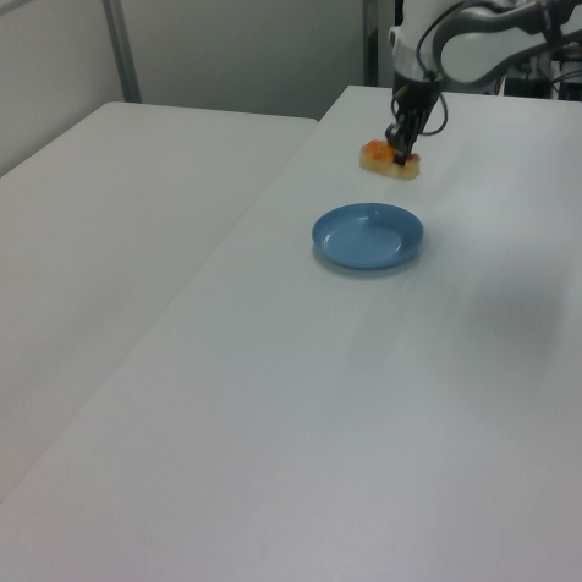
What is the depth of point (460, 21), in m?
0.965
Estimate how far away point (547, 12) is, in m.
0.912
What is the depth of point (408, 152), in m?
1.275
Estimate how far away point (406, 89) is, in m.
1.149
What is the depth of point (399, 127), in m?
1.188
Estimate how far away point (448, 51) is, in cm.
97.9
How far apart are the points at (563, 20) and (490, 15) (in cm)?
9.6
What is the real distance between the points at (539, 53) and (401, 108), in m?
0.271
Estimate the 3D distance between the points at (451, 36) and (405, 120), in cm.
22.2
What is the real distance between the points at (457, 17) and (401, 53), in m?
0.141
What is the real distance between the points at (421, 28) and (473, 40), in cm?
13.2
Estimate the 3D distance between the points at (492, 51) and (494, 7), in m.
0.075
